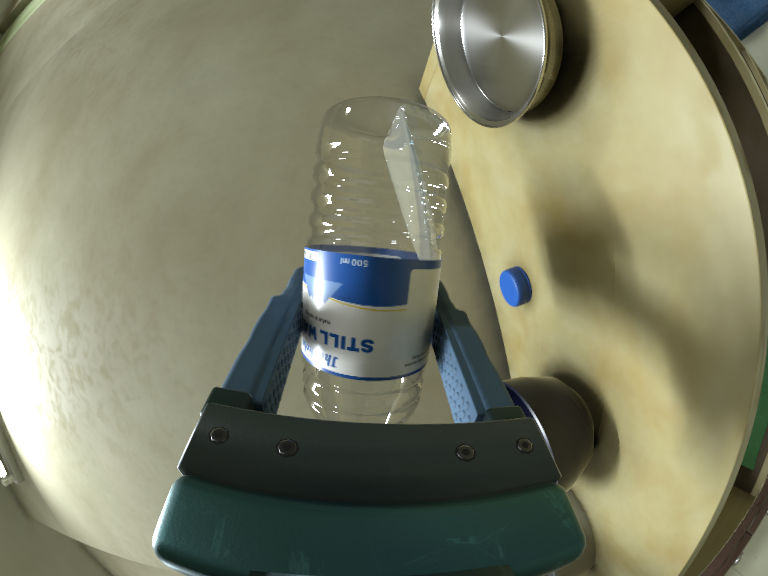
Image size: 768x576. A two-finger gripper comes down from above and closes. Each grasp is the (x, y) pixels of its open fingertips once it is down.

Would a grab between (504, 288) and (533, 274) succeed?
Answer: Yes

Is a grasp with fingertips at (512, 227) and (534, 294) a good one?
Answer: No

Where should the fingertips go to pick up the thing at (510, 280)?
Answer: [[507, 254], [528, 316]]

